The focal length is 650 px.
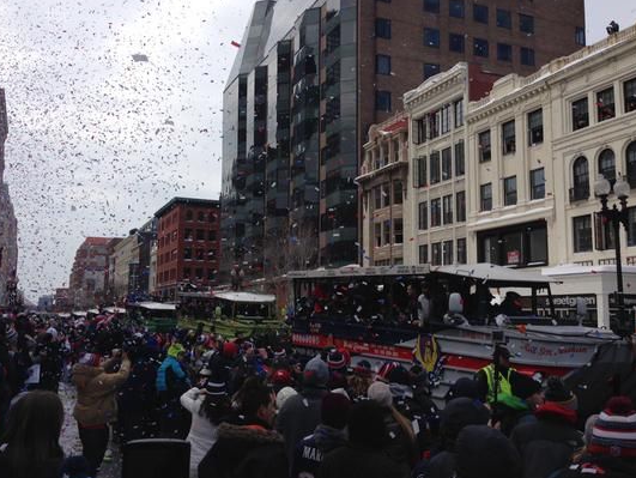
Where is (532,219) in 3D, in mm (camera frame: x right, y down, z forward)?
(10744, -961, 32725)

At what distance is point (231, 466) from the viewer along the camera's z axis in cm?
395

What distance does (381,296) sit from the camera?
641 inches

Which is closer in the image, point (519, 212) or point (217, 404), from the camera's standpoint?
point (217, 404)

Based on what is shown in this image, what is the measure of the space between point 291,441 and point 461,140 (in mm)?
35364

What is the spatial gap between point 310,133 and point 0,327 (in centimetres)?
5076

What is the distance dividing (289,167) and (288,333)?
135 ft

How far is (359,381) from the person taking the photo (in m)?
7.20

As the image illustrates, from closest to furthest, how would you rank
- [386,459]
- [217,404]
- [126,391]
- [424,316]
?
[386,459] → [217,404] → [126,391] → [424,316]

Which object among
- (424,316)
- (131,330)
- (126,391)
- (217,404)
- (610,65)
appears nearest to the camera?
(217,404)

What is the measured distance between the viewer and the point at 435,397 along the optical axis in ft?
42.7

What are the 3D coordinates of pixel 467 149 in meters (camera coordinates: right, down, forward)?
(8.73, -5.24, 38.01)

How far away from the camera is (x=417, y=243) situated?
42.7 m

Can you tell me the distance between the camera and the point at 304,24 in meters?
60.5

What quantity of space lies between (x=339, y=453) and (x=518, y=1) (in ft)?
207

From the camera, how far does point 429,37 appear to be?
5692 cm

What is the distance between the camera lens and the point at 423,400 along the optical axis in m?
6.38

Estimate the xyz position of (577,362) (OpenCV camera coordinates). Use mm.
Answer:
(4593, 2180, 11550)

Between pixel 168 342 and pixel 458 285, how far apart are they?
736 centimetres

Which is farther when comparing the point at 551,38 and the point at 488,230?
the point at 551,38

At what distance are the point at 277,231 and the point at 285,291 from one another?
793 cm

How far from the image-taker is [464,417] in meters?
4.55

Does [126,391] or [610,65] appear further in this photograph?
[610,65]
